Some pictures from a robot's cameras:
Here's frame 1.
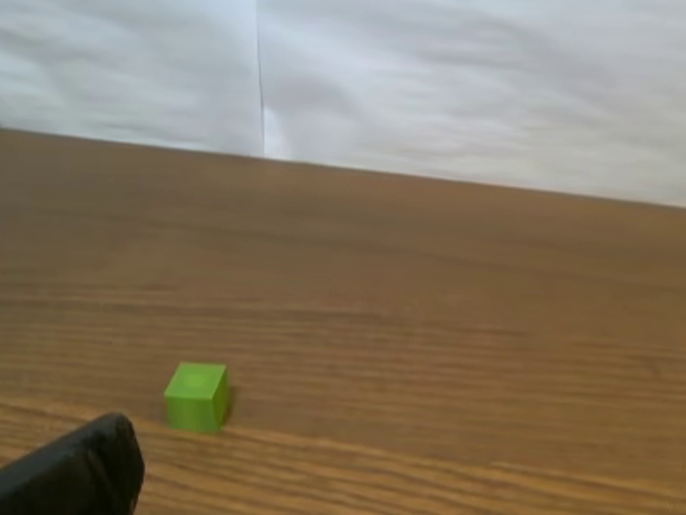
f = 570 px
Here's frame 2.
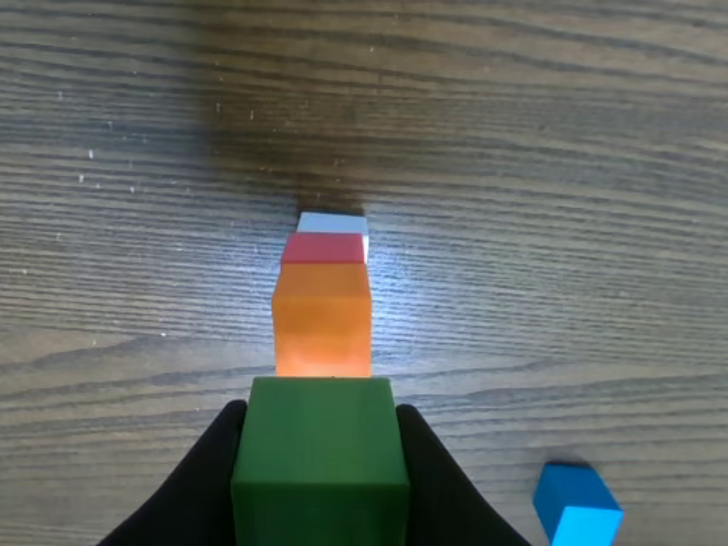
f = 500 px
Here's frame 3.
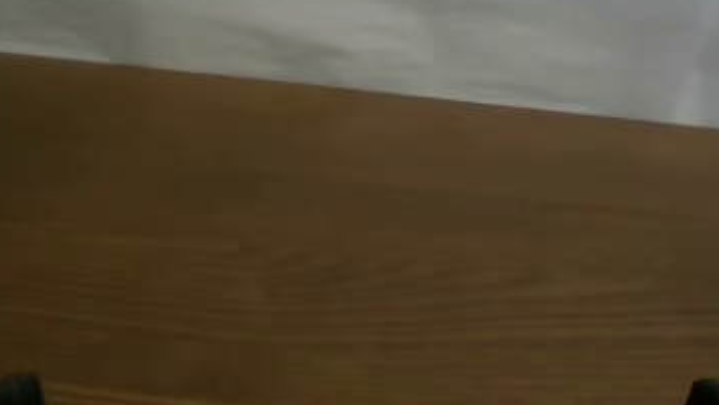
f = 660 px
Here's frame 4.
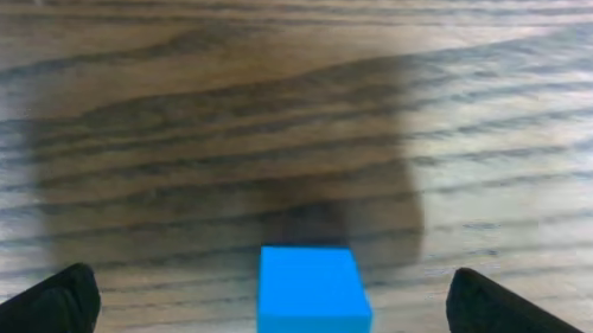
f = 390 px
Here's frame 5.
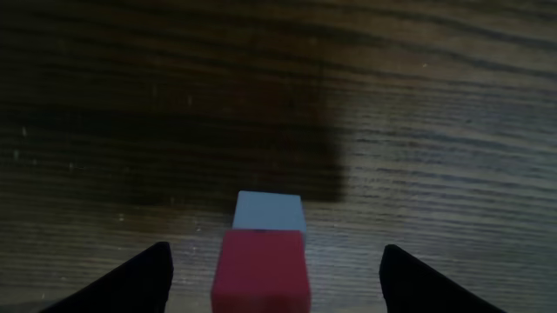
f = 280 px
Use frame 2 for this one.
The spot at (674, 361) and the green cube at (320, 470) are 8.2in apart.
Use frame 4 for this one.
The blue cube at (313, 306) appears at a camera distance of 3.5in.
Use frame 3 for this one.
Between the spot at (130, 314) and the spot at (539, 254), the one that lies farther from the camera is the spot at (539, 254).
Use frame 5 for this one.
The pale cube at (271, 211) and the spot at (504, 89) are 4.0in apart.
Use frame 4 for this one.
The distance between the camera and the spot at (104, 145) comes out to 3.7in.
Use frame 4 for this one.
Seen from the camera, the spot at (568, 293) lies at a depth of 4.8in.
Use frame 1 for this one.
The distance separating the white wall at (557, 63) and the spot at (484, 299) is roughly 10.5in.
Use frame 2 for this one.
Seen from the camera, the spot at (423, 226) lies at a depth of 8.0in.
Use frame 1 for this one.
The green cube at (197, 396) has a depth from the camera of 12.4in.
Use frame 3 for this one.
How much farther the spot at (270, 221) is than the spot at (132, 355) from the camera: 4.1in.
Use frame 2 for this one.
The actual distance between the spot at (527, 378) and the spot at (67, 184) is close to 8.4in.
